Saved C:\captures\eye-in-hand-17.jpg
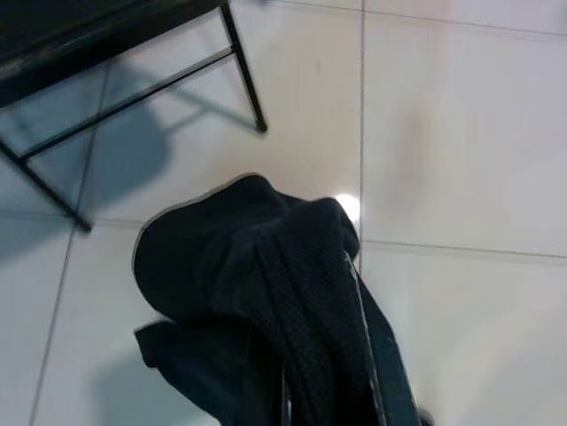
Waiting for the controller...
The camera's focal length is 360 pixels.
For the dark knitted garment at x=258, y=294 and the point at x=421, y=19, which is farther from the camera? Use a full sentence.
Seen from the camera, of the dark knitted garment at x=258, y=294 and the point at x=421, y=19 the further one is the point at x=421, y=19.
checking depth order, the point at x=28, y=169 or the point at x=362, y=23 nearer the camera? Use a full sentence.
In this photo, of the point at x=28, y=169 and the point at x=362, y=23, the one closer to the camera is the point at x=28, y=169.
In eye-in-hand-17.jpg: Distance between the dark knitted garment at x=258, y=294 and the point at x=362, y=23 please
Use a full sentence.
In the real scene, the dark knitted garment at x=258, y=294 and the point at x=362, y=23 are separated by 0.981 meters, point to point.
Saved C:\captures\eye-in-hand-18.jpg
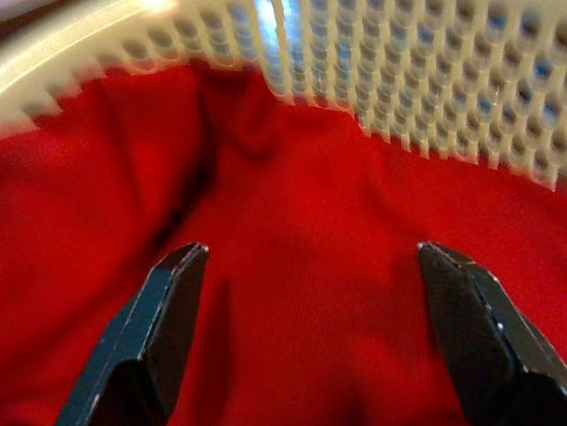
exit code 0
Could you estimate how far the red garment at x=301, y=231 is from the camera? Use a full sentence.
Measured from the camera, the red garment at x=301, y=231 is 0.116 meters away.
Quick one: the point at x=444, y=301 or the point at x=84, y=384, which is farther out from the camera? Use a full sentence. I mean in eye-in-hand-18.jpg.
Of the point at x=84, y=384 and the point at x=444, y=301, the one farther from the camera is the point at x=444, y=301.
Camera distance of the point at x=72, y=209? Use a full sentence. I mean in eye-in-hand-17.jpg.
The camera sees the point at x=72, y=209 at a depth of 0.723 meters.
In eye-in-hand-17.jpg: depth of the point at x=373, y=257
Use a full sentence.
The depth of the point at x=373, y=257 is 0.732 meters.
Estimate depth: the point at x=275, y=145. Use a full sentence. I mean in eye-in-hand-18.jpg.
From where the picture was taken, the point at x=275, y=145 is about 0.141 meters away.
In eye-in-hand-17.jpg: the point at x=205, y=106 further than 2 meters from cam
Nope
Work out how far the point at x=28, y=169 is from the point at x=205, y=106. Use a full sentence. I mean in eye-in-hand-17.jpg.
A string stretched from the point at x=28, y=169 to the point at x=205, y=106 would measure 0.359 meters.
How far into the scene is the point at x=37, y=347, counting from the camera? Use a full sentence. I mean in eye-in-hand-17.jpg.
The point at x=37, y=347 sits 0.659 meters from the camera.
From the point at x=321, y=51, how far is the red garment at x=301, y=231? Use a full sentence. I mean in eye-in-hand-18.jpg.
A string stretched from the point at x=321, y=51 to the red garment at x=301, y=231 would measure 0.092 meters.
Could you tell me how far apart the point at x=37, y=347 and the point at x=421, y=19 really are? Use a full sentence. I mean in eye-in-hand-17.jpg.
Measured in 3D, the distance from the point at x=37, y=347 to the point at x=421, y=19 is 1.120 meters.
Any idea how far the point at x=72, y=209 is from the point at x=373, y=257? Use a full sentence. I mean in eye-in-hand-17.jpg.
The vector from the point at x=72, y=209 to the point at x=373, y=257 has a length of 0.613 meters.
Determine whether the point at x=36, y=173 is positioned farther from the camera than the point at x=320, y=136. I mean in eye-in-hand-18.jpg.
Nope
